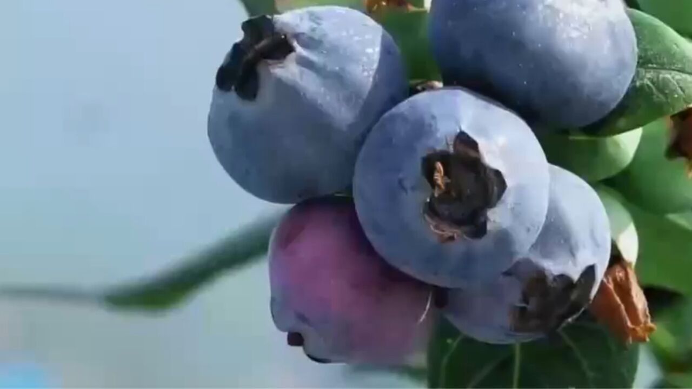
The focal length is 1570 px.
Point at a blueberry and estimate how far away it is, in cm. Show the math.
Pixel: (452, 187)
Endpoints: (412, 98), (491, 279)
Size in the image = √((491 - 412)² + (279 - 98)²) = 197 px
Actual size ≈ 1.6 cm
Distance from the camera = focal length · actual size / size in the image = 1570 · 1.6 / 197 = 12.8 cm
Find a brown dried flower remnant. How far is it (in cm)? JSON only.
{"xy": [623, 304], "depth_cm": 14.9}
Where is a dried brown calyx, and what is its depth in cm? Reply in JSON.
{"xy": [460, 189], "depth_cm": 12.2}
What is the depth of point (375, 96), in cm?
13.0
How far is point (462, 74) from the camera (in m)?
0.134
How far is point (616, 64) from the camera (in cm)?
13.6
